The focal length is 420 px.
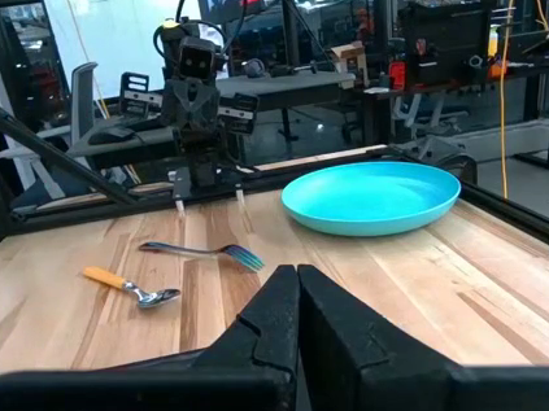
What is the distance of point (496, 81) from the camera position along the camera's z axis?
2.497m

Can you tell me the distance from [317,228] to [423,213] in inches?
5.28

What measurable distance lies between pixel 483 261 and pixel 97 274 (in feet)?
1.499

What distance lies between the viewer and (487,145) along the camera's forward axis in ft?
12.660

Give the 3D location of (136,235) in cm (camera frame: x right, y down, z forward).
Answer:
(-21.5, 4.7, 65.0)

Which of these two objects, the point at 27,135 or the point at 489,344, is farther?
the point at 27,135

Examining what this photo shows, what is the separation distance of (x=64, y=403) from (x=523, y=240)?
0.551 metres

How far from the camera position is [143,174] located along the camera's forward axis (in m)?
1.115

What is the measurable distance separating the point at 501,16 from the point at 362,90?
866 millimetres

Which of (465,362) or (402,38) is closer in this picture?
(465,362)

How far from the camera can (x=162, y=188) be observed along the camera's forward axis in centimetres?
80.8

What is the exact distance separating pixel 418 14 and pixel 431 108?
1523 mm

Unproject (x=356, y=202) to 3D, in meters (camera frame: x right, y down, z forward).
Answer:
(0.125, -0.004, 0.655)

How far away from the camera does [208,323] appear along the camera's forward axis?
41.5cm

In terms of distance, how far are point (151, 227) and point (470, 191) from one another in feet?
1.615

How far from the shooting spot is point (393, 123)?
367.3 cm

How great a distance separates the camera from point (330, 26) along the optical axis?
347.6 cm

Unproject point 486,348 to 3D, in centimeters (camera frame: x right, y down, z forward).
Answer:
(17.0, 11.5, 34.1)

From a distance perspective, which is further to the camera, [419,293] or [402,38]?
[402,38]

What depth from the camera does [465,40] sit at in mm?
2342

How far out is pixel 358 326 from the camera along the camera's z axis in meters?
0.071

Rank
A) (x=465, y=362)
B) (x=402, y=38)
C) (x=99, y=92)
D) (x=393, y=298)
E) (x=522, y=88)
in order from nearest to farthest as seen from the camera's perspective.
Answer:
(x=465, y=362) → (x=393, y=298) → (x=402, y=38) → (x=99, y=92) → (x=522, y=88)

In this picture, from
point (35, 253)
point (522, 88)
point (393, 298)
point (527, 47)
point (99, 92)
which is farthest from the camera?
point (522, 88)
